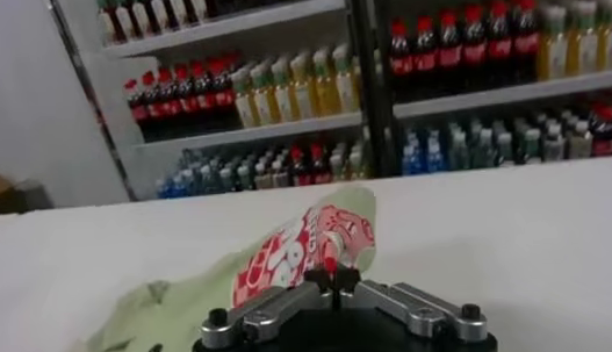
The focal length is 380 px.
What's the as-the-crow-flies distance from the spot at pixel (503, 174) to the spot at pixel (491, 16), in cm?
~80.5 cm
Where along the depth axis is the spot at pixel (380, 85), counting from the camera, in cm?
~112.8 cm
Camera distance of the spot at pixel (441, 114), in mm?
~1396 mm
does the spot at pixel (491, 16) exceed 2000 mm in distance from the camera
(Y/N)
N
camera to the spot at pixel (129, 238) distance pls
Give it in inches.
~22.5 in
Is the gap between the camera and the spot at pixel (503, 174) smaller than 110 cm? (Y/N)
Y
